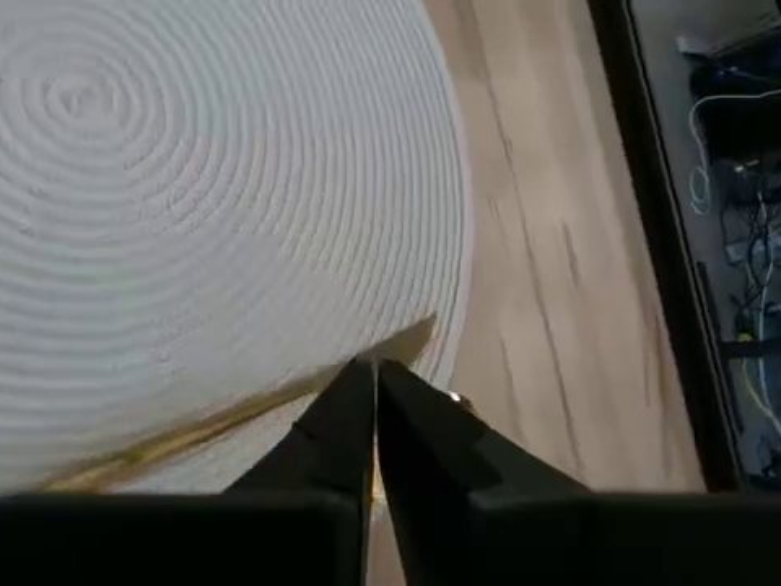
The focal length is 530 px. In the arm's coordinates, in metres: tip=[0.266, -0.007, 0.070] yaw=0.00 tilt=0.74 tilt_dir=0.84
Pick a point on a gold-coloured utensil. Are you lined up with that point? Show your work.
Gold-coloured utensil: pixel (187, 437)
Where the gripper would land if it went straight down: (226, 383)
Offset right in the image ≈ -0.013 m
Offset up in the image ≈ -0.017 m
Image right, in the arm's axes = (cos(yaw), sin(yaw)) = (cos(0.00), sin(0.00)) = (1.000, 0.000)
Image up, in the arm's axes = (-sin(yaw), cos(yaw)) = (0.000, 1.000)
Move = offset right · image right + offset up · image up = -0.013 · (1.000, 0.000) + (-0.017) · (0.000, 1.000) = (-0.013, -0.017) m
Target = tip + move = (0.266, -0.007) + (-0.013, -0.017) = (0.253, -0.024) m
Length of the move = √((-0.013)² + (-0.017)²) = 0.021 m
Lined up (within 0.02 m)? 0.021 ≥ 0.02, so no
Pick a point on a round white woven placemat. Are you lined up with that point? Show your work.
Round white woven placemat: pixel (87, 196)
Where the gripper would land if it went straight down: (226, 383)
Offset right in the image ≈ -0.049 m
Offset up in the image ≈ 0.058 m
Image right, in the arm's axes = (cos(yaw), sin(yaw)) = (cos(0.00), sin(0.00)) = (1.000, 0.000)
Image up, in the arm's axes = (-sin(yaw), cos(yaw)) = (0.000, 1.000)
Move = offset right · image right + offset up · image up = -0.049 · (1.000, 0.000) + 0.058 · (0.000, 1.000) = (-0.049, 0.058) m
Target = tip + move = (0.266, -0.007) + (-0.049, 0.058) = (0.217, 0.051) m
Length of the move = √((-0.049)² + 0.058²) = 0.076 m
Lined up (within 0.02 m)? 0.076 ≥ 0.02, so no
